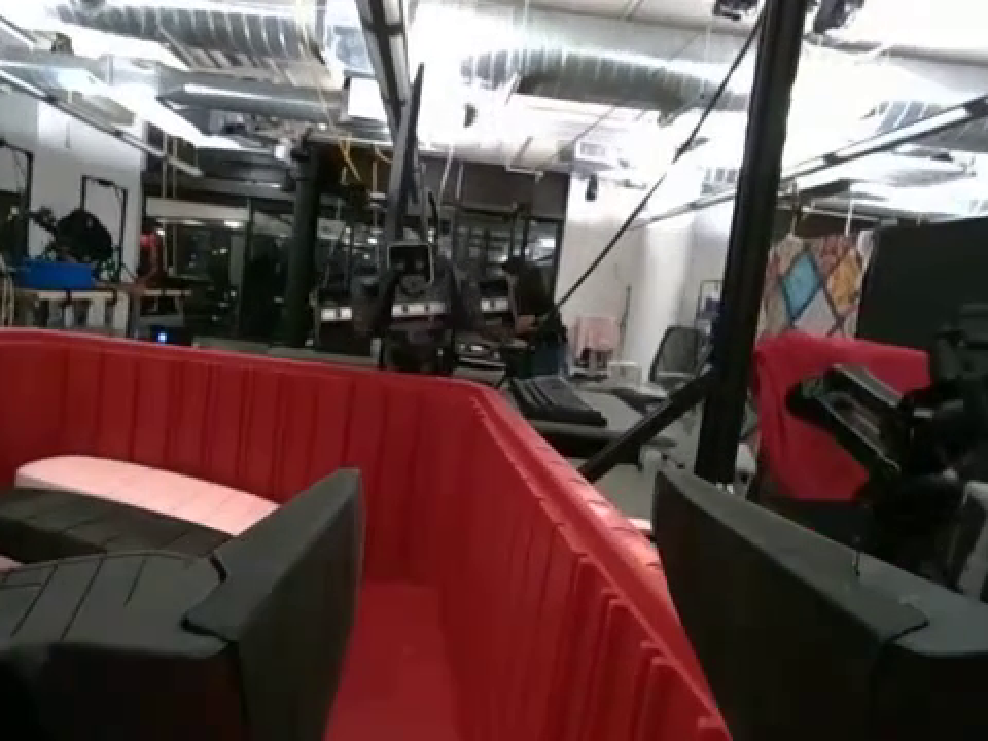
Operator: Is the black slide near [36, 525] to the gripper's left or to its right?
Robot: left
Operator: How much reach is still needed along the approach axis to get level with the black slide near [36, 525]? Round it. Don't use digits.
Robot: twenty-seven centimetres
